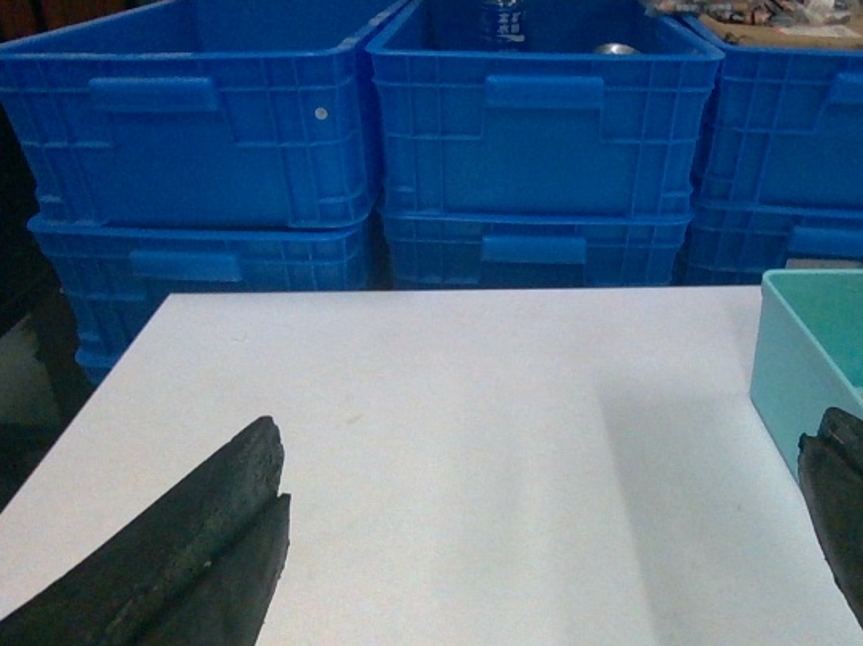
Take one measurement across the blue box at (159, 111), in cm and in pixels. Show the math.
Real size: about 31.1 cm
Edges: (7, 111), (376, 111)
Size in the image = 376 - 7 = 369 px
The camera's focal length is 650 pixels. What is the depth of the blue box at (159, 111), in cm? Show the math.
Depth = focal length * real size / size in the image = 650 * 31.1 / 369 = 54.8 cm
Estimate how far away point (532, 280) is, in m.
0.666
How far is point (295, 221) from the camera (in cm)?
59.2
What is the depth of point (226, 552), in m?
0.082
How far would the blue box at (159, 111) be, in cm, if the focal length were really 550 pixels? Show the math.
Depth = focal length * real size / size in the image = 550 * 31.1 / 369 = 46.4 cm
